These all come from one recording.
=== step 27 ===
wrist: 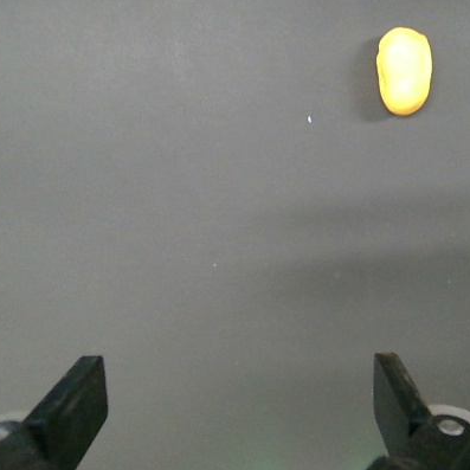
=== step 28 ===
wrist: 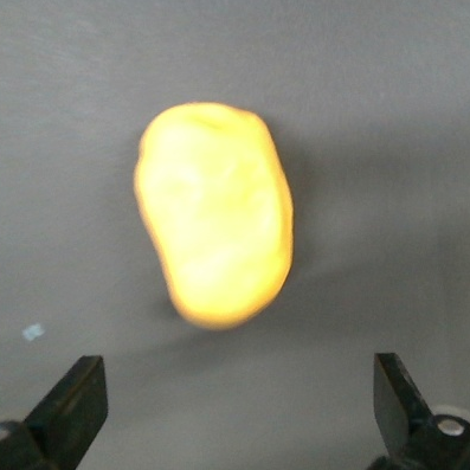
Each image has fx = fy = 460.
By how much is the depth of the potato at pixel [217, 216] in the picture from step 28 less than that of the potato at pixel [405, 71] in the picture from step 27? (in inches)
12.4 in.
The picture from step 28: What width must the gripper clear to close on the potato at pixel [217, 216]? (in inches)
About 2.4 in.
